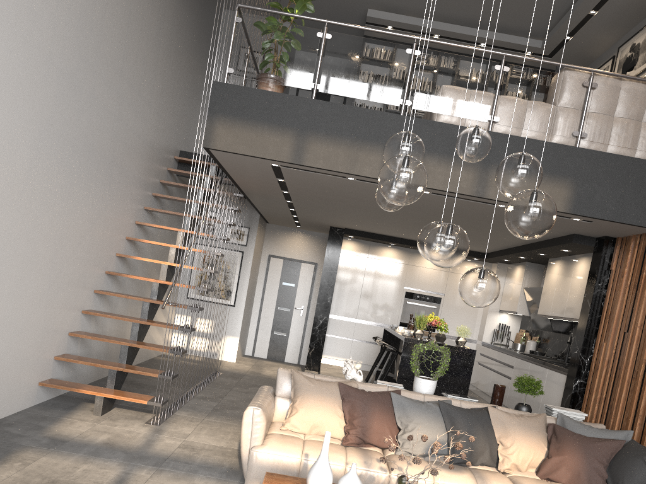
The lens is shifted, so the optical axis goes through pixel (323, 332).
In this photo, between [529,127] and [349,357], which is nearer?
[529,127]

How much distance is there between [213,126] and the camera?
5051 millimetres

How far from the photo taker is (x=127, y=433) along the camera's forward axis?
4.89 m

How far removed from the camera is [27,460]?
3.90 metres

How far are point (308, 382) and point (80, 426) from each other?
206 cm

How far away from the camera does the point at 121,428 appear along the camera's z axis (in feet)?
16.3

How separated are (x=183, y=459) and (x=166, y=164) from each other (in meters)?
4.93

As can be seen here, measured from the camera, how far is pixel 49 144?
468 centimetres

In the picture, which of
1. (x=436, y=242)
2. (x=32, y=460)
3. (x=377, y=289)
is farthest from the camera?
(x=377, y=289)

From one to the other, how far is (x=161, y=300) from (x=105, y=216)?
3.57 feet

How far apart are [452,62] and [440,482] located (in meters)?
3.84

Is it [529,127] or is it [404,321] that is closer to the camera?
[529,127]

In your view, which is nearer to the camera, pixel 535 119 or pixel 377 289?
pixel 535 119

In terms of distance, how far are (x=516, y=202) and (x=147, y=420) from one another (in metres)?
4.12

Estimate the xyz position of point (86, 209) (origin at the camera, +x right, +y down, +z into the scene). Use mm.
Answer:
(-2392, -1236, 5575)

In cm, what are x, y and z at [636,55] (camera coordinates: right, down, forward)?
(408, -360, 718)

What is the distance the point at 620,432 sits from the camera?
4.54 m

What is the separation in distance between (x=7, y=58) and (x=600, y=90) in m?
4.96

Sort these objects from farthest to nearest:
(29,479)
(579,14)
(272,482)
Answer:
1. (579,14)
2. (29,479)
3. (272,482)

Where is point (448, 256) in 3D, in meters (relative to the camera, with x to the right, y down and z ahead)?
(0.65, -0.39, 2.85)

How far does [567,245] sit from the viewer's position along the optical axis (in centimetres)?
637

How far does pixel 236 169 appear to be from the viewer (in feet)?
19.3

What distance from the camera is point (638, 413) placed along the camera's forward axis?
16.3ft
